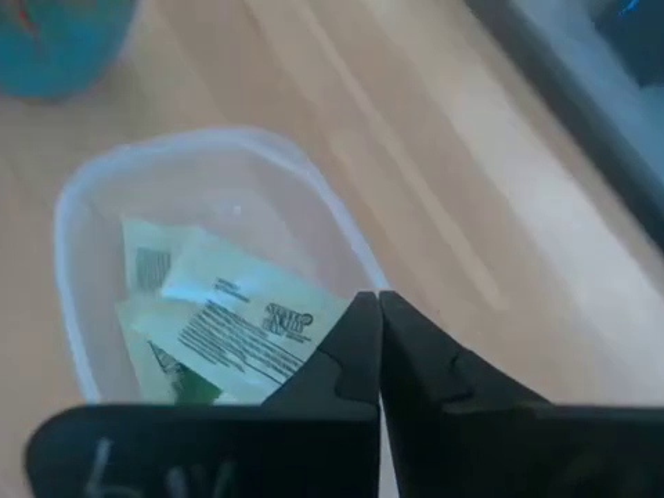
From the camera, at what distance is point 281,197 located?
20.6cm

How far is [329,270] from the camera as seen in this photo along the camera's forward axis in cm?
20.4

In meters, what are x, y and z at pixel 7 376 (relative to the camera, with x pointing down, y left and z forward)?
(0.043, 0.109, 0.148)

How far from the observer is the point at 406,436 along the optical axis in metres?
0.076

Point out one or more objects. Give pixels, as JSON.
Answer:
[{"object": "clear bin", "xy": [74, 208]}]

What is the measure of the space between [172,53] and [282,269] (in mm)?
131

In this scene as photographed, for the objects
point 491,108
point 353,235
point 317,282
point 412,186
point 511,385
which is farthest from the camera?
point 491,108

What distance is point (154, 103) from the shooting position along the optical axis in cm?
21.3

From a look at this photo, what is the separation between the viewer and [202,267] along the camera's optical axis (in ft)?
0.546

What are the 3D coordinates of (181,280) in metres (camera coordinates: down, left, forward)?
(0.011, 0.055, 0.164)

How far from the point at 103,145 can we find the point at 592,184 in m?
0.312

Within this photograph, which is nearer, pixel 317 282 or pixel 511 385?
pixel 511 385

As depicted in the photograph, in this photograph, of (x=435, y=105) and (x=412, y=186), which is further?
(x=435, y=105)

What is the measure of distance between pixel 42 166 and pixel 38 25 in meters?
0.057

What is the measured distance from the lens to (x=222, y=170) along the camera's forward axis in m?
0.194

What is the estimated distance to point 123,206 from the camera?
18.2 centimetres

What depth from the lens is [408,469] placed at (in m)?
0.075

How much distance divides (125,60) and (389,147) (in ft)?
0.475
